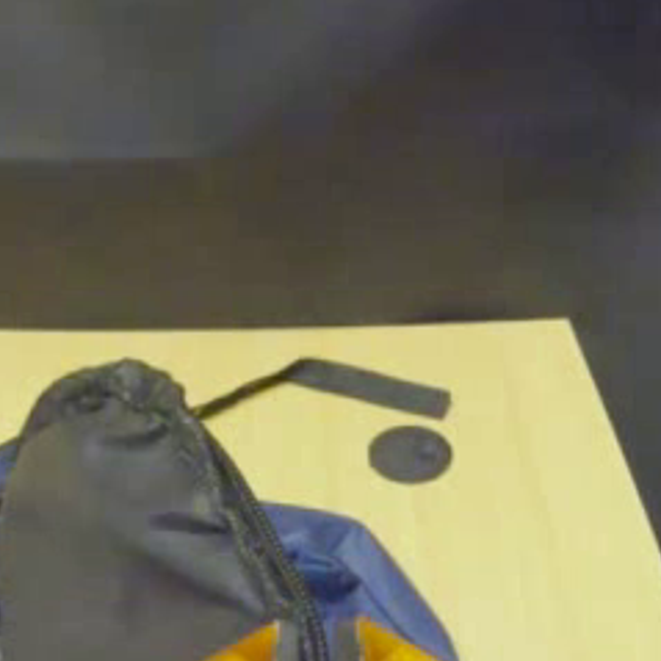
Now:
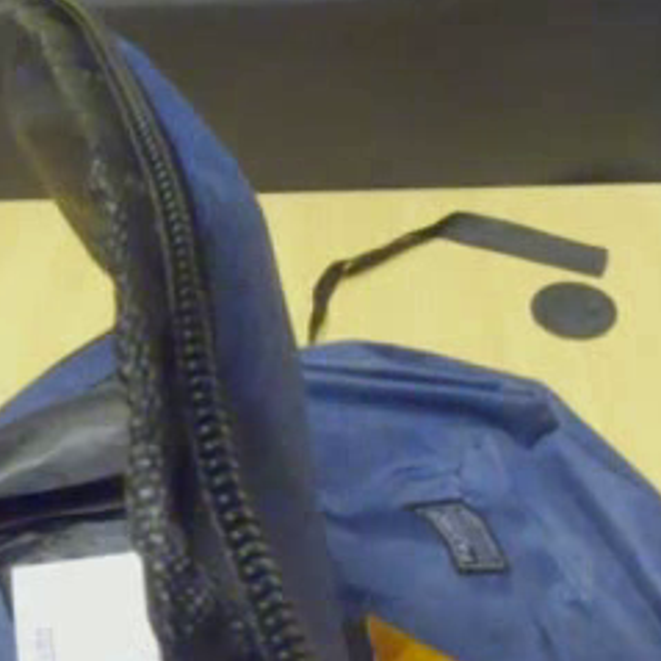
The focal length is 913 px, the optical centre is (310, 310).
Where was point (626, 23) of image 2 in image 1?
[466, 168]
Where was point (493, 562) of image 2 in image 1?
out of view
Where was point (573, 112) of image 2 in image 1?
[420, 253]
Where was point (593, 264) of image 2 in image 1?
[435, 407]
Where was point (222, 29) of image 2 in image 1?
[75, 176]
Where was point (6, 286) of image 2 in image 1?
out of view
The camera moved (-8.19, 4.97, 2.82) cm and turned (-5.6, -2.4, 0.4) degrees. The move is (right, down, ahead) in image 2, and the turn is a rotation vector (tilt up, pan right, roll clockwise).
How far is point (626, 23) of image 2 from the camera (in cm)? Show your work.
Match in image 1: (466, 168)
Lens distortion: too large to triangulate
Depth by eye ≈ 56.2 cm
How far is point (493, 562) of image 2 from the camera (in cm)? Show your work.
Match in image 1: out of view, so can't triangulate
Depth by eye ≈ 36.3 cm
